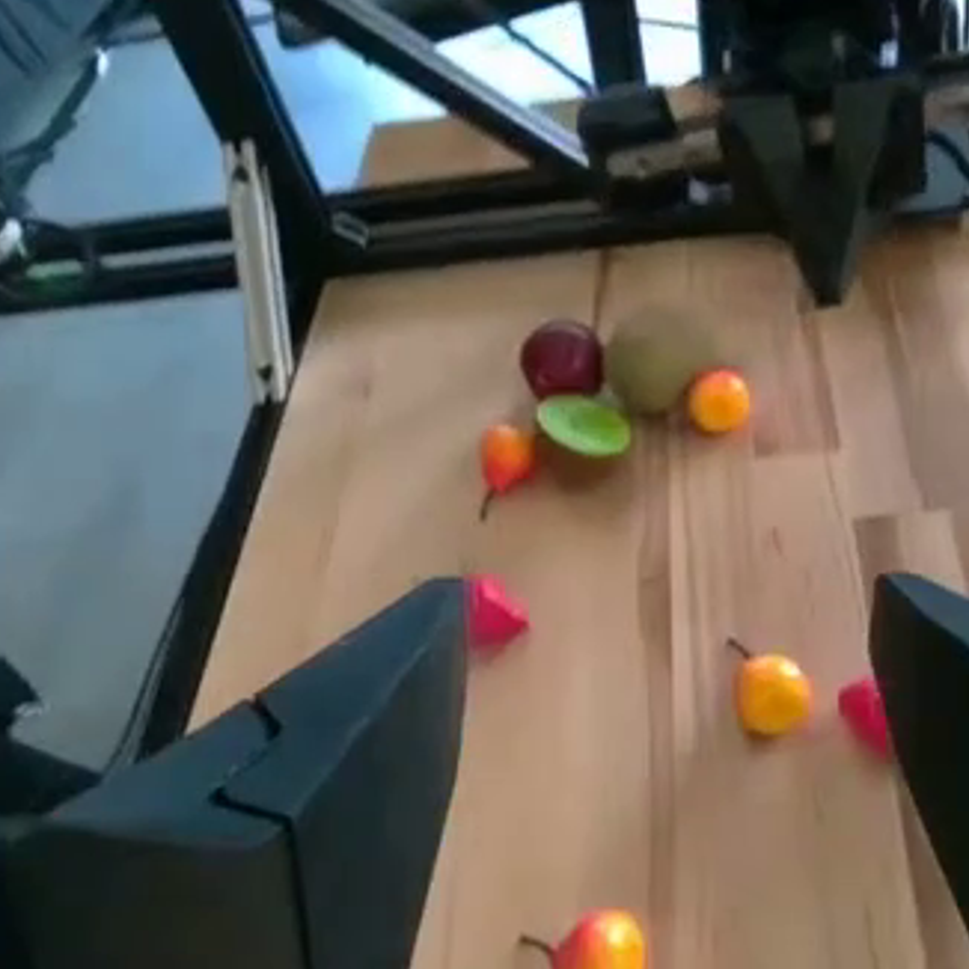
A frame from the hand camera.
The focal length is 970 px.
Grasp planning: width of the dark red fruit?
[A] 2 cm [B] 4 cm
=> B
